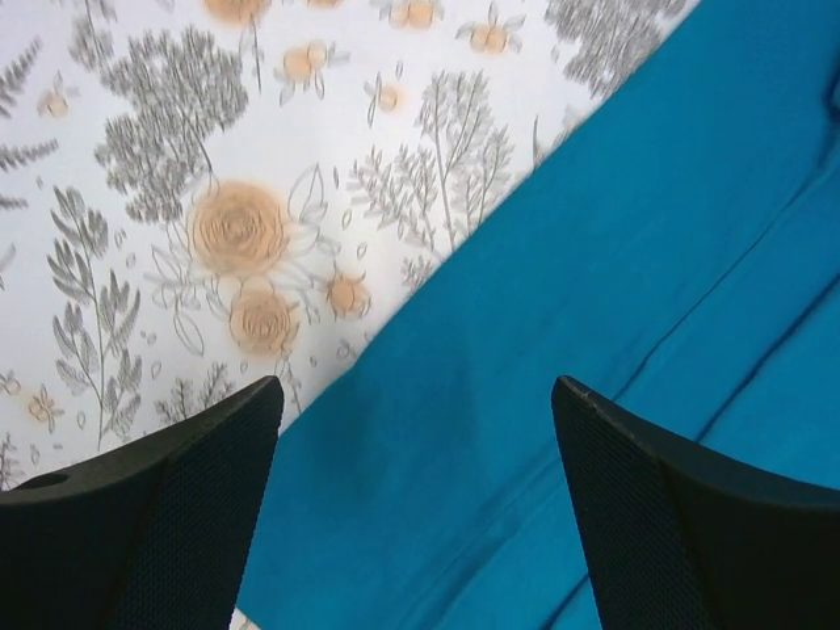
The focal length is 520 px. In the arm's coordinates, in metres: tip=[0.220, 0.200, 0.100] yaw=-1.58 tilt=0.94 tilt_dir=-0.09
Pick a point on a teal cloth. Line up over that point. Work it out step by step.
Teal cloth: pixel (654, 268)
Going straight down, the gripper lands at: (397, 375)
Offset right in the picture: about 0.119 m
Offset up in the picture: about 0.050 m
Picture right, in the arm's axes = (cos(yaw), sin(yaw)) = (cos(-1.58), sin(-1.58)) = (-0.009, -1.000)
Picture up, in the arm's axes = (-sin(yaw), cos(yaw)) = (1.000, -0.009)
Move = offset right * picture right + offset up * picture up = 0.119 * (-0.009, -1.000) + 0.050 * (1.000, -0.009) = (0.049, -0.119) m
Target = tip + move = (0.220, 0.200) + (0.049, -0.119) = (0.269, 0.081) m
Length of the move = sqrt(0.049^2 + (-0.119)^2) = 0.129 m
Lined up already (within 0.02 m)? 0.129 >= 0.02, so no
